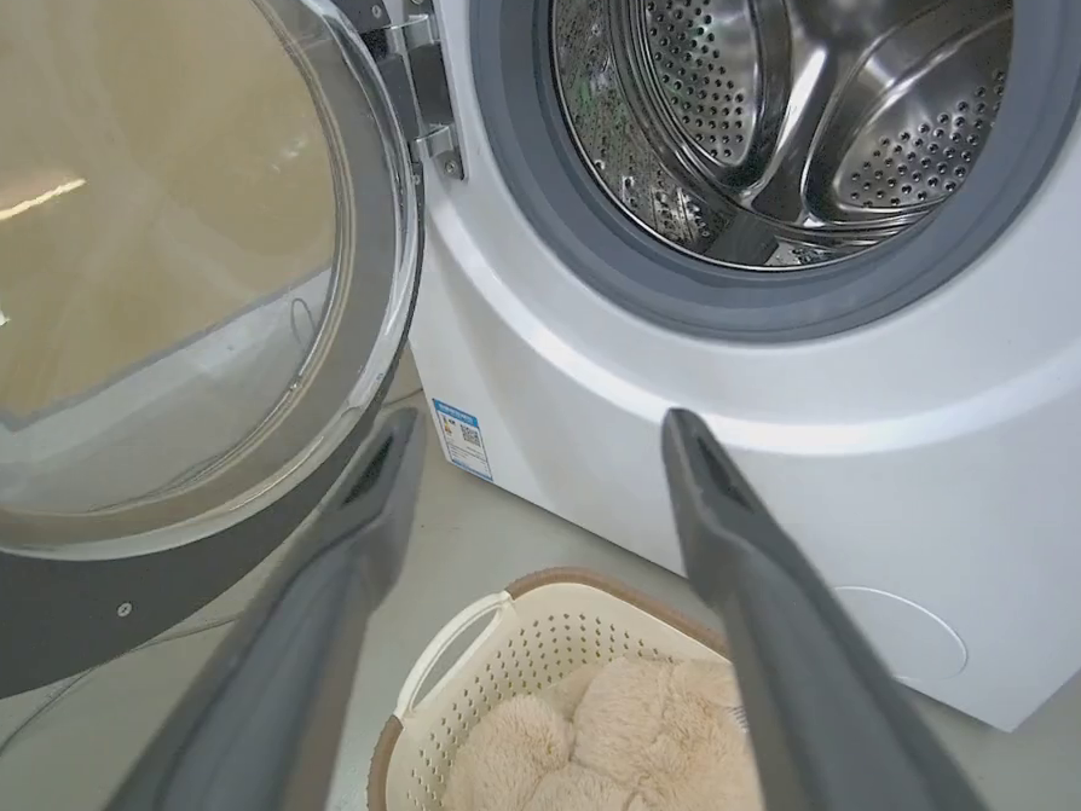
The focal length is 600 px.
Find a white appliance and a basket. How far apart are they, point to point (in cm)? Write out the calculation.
White appliance: at (1004, 441), depth ≈ 32.5 cm
Basket: at (568, 619), depth ≈ 49.8 cm
Offset in the image plane ≈ 28.4 cm
Depth offset = 49.8 − 32.5 = 17.3 cm
Distance = √(offset in the image plane² + depth offset²) = √(28.4² + 17.3²) = 33.3 cm
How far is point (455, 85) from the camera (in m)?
0.432
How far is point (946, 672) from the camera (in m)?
0.456
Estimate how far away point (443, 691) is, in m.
0.435
